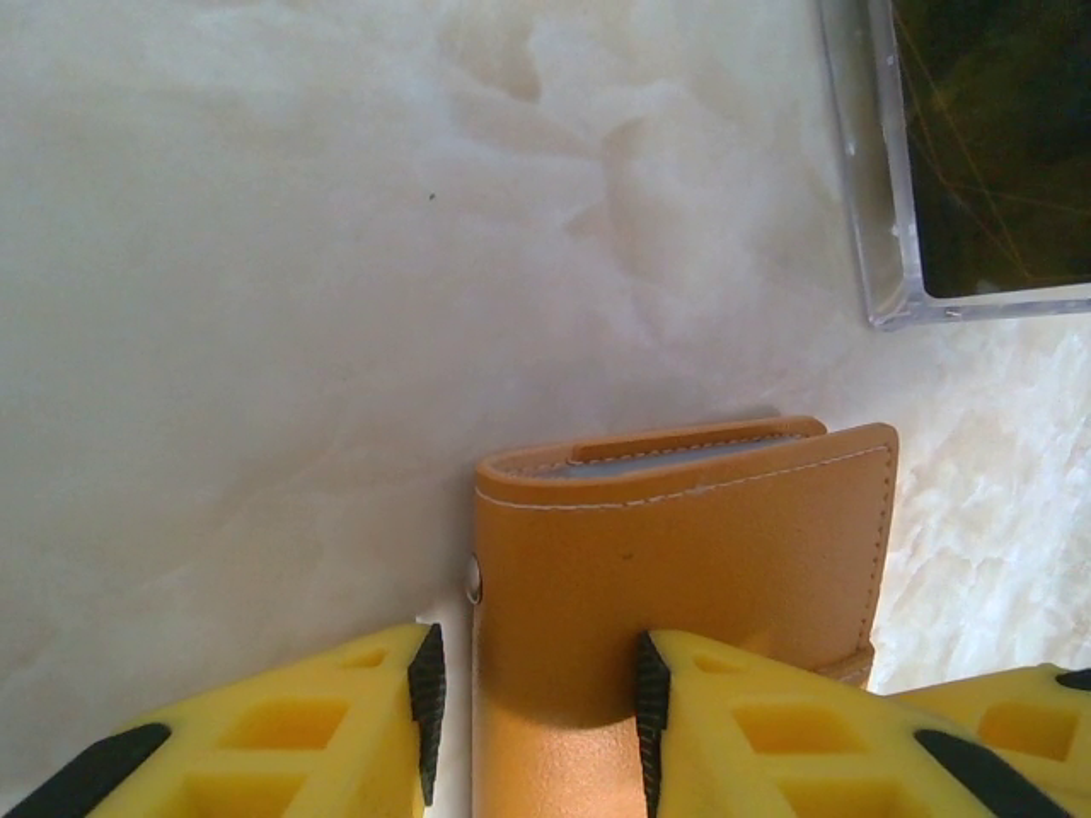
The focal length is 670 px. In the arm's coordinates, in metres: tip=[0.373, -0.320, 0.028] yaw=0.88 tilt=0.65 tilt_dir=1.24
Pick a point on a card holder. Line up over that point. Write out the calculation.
Card holder: at (682, 546)
Spot straight below the gripper: (540, 659)
Error right in the image ~ 0.016 m
Error up in the image ~ 0.017 m
Image right, in the arm's axes = (cos(yaw), sin(yaw)) = (cos(0.88), sin(0.88)) = (0.637, 0.771)
Image up, in the arm's axes = (-sin(yaw), cos(yaw)) = (-0.771, 0.637)
Move = error right * image right + error up * image up = 0.016 * (0.637, 0.771) + 0.017 * (-0.771, 0.637) = (-0.003, 0.023) m
Goal = tip + move = (0.373, -0.320) + (-0.003, 0.023) = (0.370, -0.297) m
Length of the move = sqrt((-0.003)**2 + 0.023**2) = 0.023 m
Lined up already (within 0.02 m)? 0.023 >= 0.02, so no
